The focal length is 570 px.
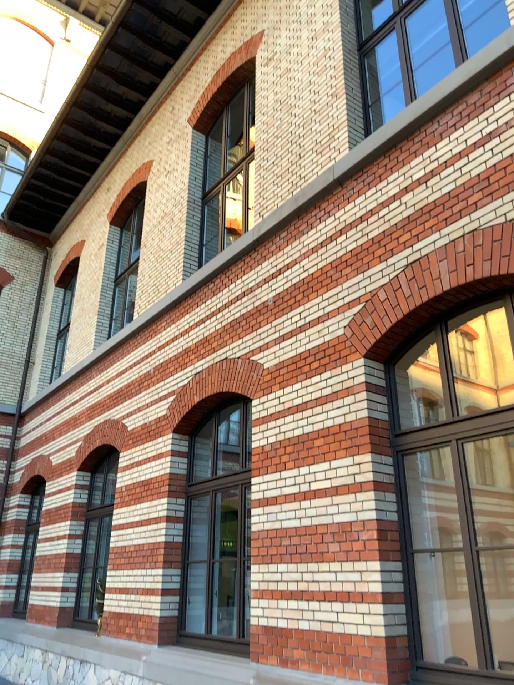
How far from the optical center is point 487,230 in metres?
4.00

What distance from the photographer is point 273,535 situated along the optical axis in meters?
4.98

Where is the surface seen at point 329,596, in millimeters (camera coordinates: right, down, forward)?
(559, 1993, 4328)

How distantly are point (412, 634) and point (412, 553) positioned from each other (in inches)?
20.7

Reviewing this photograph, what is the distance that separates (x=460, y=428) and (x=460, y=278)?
3.56ft

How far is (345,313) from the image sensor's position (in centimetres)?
494

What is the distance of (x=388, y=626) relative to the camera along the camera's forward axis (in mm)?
3980

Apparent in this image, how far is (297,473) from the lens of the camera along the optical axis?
4.88 meters

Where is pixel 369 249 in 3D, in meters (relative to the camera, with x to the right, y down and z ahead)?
(0.98, -0.75, 4.90)

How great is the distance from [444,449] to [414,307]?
1.09 m

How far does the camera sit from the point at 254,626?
4895 millimetres

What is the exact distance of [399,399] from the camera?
4633mm

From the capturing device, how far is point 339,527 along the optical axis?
14.5ft

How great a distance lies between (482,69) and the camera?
4.34 m

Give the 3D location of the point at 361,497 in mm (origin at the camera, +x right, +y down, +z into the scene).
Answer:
(811, 1248, 4363)

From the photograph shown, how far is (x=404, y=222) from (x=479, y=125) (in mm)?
892
